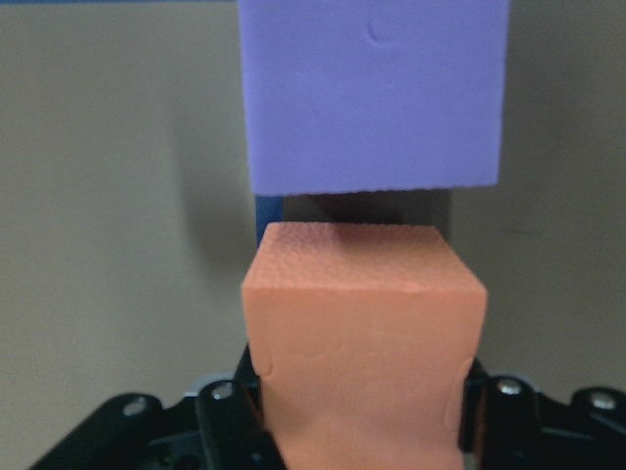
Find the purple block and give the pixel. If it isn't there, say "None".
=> (374, 93)
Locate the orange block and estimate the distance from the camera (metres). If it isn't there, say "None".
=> (364, 334), 0.109 m
